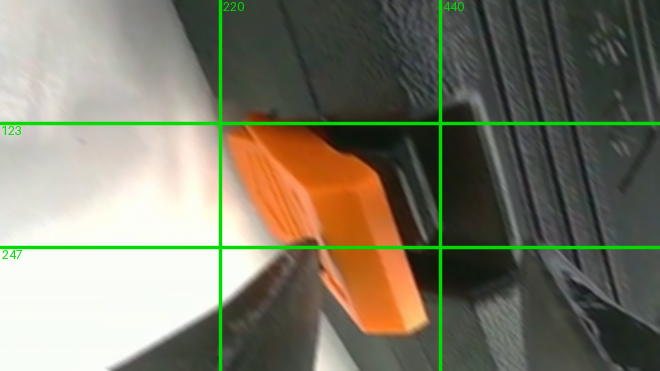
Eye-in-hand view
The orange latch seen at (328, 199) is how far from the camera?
Roughly 159 millimetres.
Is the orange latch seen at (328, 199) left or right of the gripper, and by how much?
Maybe 19 millimetres to the left.
